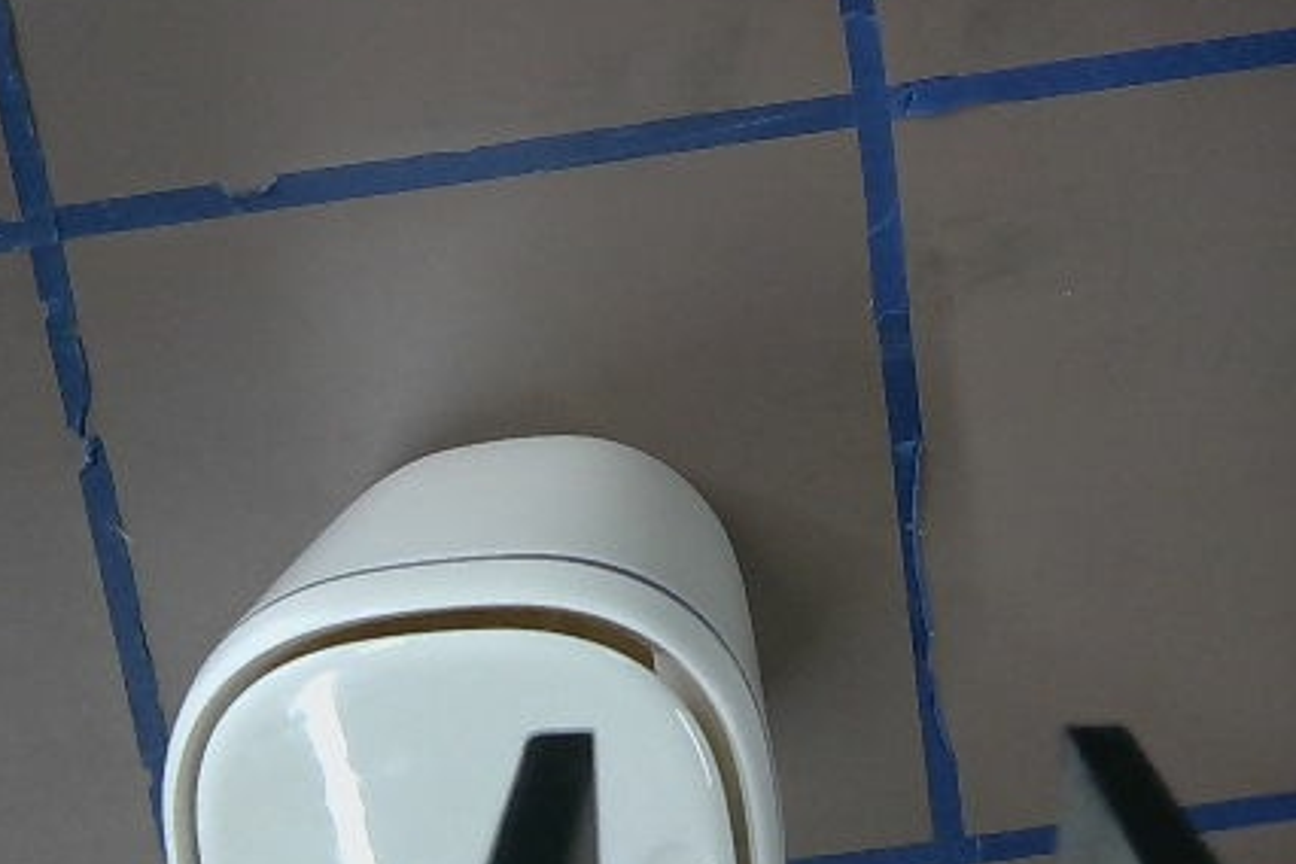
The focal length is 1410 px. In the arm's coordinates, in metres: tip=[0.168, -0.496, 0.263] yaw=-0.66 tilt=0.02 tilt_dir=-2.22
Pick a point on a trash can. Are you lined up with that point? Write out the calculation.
Trash can: at (460, 631)
Going straight down, the gripper lands at: (764, 388)
Error right in the image: about -0.065 m
Error up in the image: about -0.022 m
Image right, in the arm's axes = (cos(yaw), sin(yaw)) = (cos(-0.66), sin(-0.66)) = (0.790, -0.613)
Image up, in the arm's axes = (-sin(yaw), cos(yaw)) = (0.613, 0.790)
Move = error right * image right + error up * image up = -0.065 * (0.790, -0.613) + (-0.022) * (0.613, 0.790) = (-0.065, 0.022) m
New position = tip + move = (0.168, -0.496) + (-0.065, 0.022) = (0.103, -0.474) m
Distance to move = sqrt((-0.065)^2 + 0.022^2) = 0.069 m
Lined up (within 0.02 m)? 0.069 >= 0.02, so no
